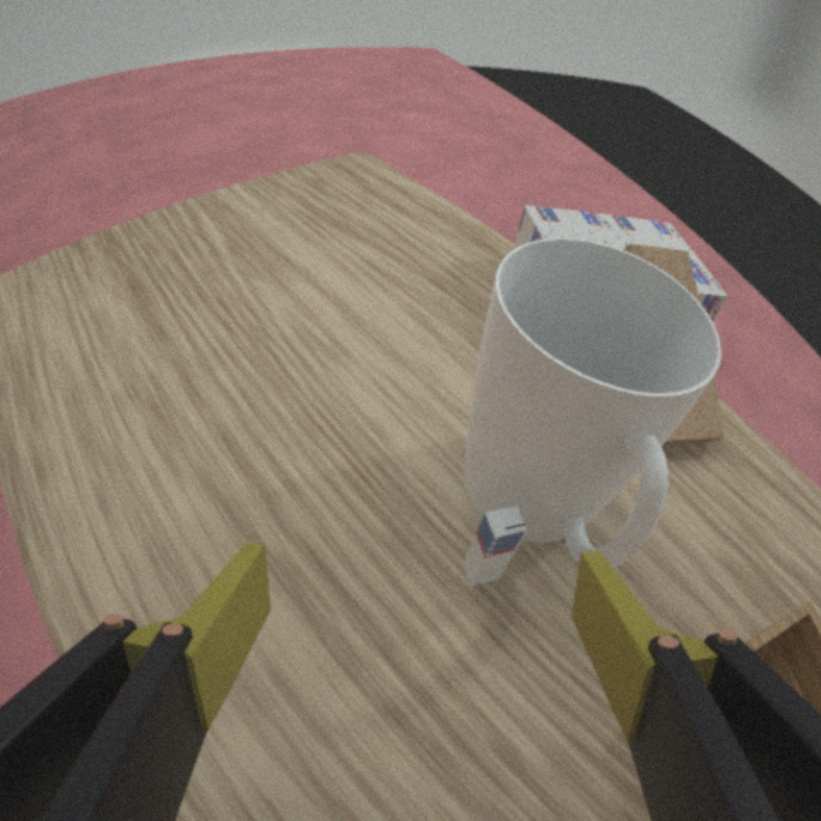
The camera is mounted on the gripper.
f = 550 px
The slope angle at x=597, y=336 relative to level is 86°.
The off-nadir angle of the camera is 41°.
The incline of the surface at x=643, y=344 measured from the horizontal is 87°.
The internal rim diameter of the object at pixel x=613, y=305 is 9.0 centimetres.
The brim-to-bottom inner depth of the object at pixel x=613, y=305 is 11.3 centimetres.
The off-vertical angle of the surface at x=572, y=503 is 6°.
